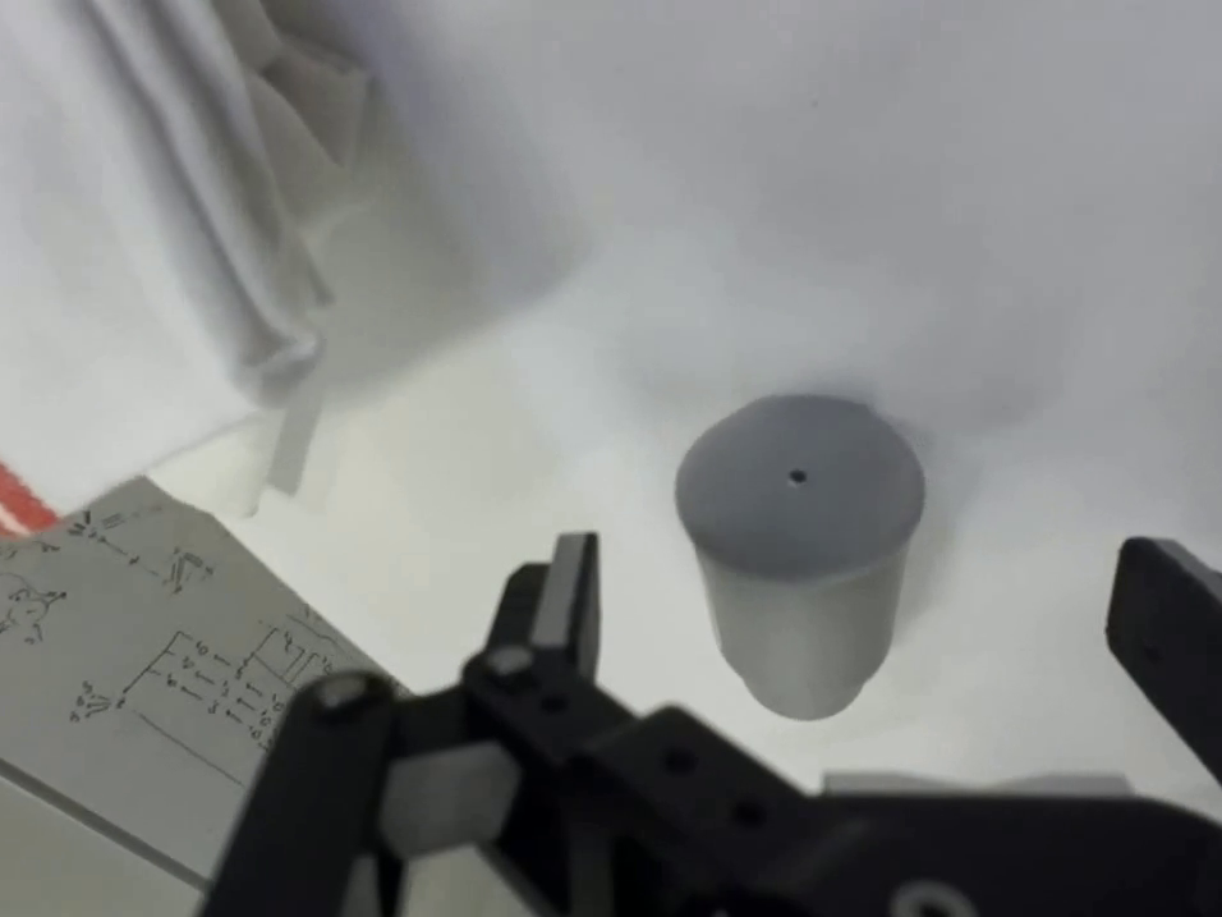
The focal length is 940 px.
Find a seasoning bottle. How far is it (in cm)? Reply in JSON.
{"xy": [799, 531], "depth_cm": 16.6}
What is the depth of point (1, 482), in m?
0.16
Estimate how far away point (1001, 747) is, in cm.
25.4
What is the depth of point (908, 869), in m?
0.08
